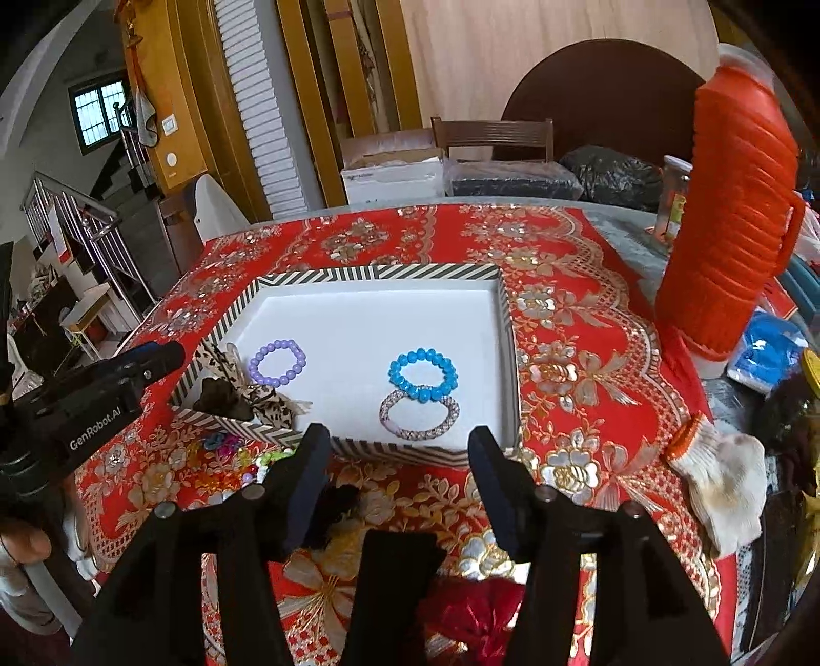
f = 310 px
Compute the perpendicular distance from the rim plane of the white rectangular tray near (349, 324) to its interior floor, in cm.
3 centimetres.
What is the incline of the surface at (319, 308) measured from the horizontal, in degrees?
2 deg.
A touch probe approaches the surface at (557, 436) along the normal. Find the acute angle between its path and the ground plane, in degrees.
90 deg.
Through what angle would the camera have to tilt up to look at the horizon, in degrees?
42 deg.
